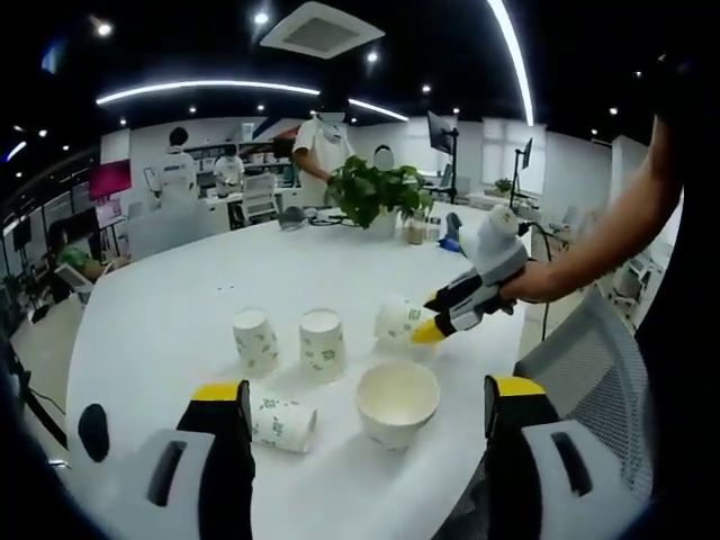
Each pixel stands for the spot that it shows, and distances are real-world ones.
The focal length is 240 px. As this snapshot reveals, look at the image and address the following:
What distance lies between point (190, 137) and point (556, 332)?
18.705 ft

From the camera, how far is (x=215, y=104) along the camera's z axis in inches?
132.86

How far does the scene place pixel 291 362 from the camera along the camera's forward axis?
333 mm

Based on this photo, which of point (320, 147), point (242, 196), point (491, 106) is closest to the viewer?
point (320, 147)

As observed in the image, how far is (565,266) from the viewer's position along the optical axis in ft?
0.693

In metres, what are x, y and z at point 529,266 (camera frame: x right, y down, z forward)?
(0.196, -0.004, 0.236)

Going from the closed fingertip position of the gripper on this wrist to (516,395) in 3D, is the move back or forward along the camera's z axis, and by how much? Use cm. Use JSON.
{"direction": "back", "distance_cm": 4.8}

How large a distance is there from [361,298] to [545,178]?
18.778ft

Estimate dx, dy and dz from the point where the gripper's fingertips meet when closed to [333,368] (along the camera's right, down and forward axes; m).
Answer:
(-0.040, 0.083, 0.176)

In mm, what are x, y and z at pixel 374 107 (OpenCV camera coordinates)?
(209, -3912, 4785)

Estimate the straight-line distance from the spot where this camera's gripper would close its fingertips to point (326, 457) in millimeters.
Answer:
176

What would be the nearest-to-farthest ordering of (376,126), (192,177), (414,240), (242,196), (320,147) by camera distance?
(414,240) → (320,147) → (192,177) → (242,196) → (376,126)

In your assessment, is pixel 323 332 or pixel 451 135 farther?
pixel 451 135

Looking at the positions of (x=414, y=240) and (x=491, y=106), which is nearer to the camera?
(x=414, y=240)

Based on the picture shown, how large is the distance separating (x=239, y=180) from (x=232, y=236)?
312.0 cm

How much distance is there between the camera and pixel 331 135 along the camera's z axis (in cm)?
152.9

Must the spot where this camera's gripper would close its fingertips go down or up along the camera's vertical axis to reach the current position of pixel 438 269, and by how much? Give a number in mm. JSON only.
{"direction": "up", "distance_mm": 51}

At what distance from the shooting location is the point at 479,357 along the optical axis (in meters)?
0.340

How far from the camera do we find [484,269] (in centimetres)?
24.5

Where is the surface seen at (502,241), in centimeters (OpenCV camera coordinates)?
(14.7, -3.0, 22.4)

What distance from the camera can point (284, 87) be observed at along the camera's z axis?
3.097 meters

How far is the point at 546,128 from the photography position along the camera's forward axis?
3.528 metres

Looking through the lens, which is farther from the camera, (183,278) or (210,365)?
(183,278)

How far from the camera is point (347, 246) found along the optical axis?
0.826m

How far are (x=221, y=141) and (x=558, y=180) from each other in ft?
24.757

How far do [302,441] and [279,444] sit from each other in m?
0.025

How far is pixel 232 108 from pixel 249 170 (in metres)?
1.639
